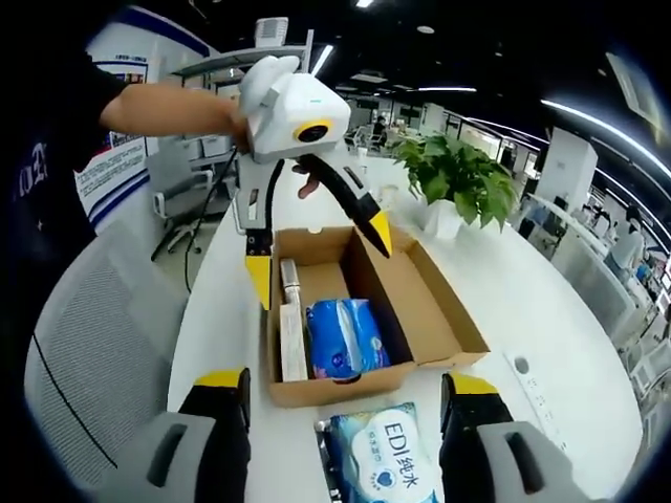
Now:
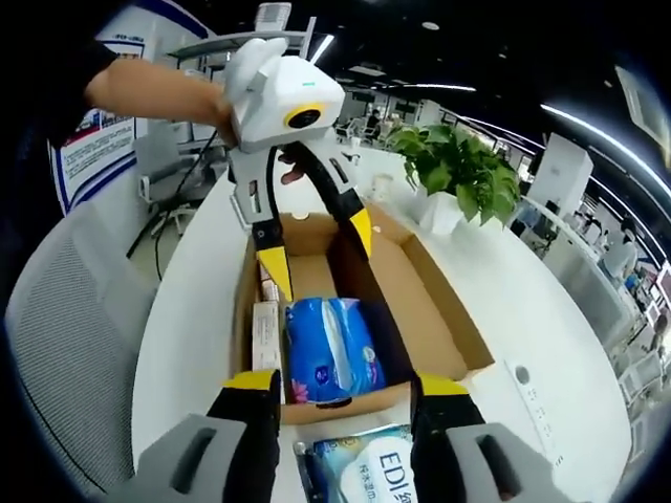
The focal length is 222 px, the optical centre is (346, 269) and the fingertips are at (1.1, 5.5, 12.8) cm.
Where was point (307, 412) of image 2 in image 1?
[326, 387]
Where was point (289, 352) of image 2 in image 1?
[310, 344]
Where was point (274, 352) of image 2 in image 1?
[298, 343]
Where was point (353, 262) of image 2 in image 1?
[363, 268]
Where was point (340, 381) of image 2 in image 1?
[352, 365]
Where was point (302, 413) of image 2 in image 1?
[321, 389]
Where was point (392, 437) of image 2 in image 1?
[396, 410]
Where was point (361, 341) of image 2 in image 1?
[369, 333]
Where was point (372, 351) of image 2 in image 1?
[379, 341]
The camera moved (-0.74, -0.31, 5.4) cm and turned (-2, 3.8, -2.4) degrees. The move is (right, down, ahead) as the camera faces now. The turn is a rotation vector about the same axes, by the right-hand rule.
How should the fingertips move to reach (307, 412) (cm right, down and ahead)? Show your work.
In image 1: (326, 387)
Lens distortion: too large to triangulate
Estimated depth ≈ 15.2 cm
Right of the camera ≈ -3.1 cm
Down from the camera ≈ 11.7 cm
From the fingertips = (right, down, depth) − fingertips = (-3.1, 11.7, 15.2) − (1.1, 5.5, 12.8) = (-4.2, 6.2, 2.4) cm
Is that point where the fingertips would close? no
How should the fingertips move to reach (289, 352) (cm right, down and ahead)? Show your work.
In image 1: (310, 344)
Lens distortion: too large to triangulate
Estimated depth ≈ 22.4 cm
Right of the camera ≈ -6.1 cm
Down from the camera ≈ 9.1 cm
From the fingertips = (right, down, depth) − fingertips = (-6.1, 9.1, 22.4) − (1.1, 5.5, 12.8) = (-7.2, 3.6, 9.6) cm
Is that point where the fingertips would close? no
